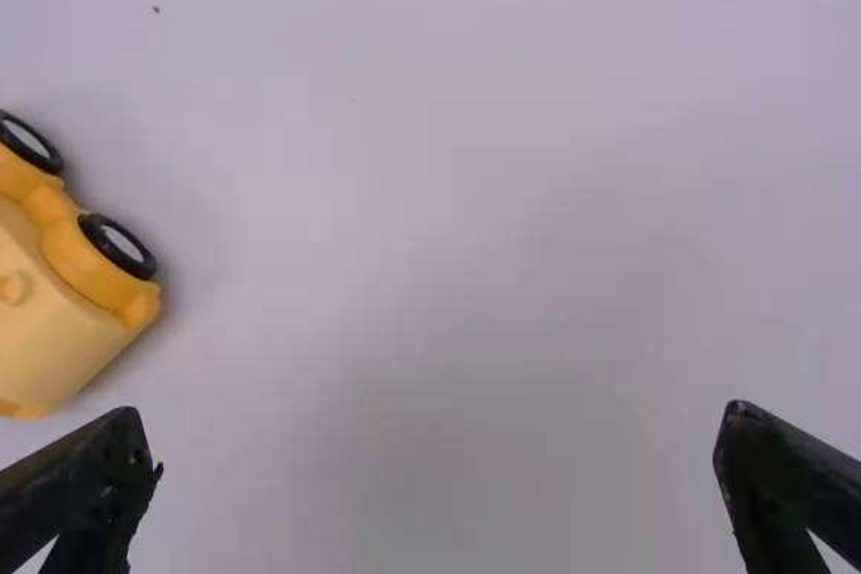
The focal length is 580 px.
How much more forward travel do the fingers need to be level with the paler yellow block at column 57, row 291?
6.2 centimeters or so.
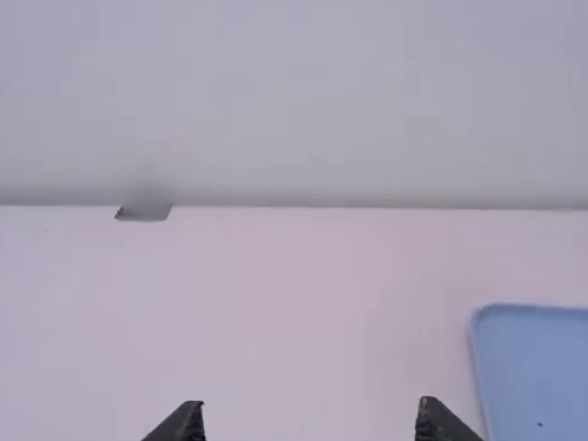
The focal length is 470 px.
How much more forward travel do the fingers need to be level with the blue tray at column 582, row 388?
21.6 centimeters or so.
